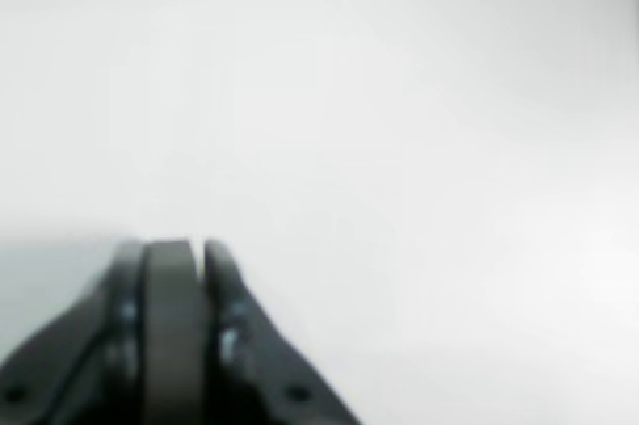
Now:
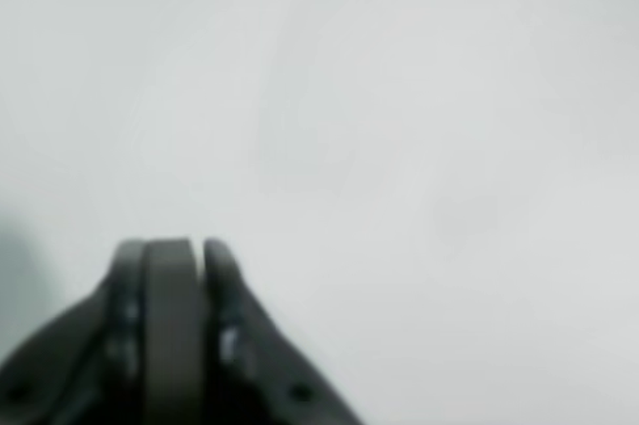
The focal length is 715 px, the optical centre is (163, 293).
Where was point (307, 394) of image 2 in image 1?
on the gripper
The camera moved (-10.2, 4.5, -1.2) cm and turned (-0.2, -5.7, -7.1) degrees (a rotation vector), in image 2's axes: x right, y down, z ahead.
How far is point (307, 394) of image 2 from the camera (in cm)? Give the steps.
Match in image 1: it moves with the camera, so can't triangulate
Depth by eye: about 8.8 cm
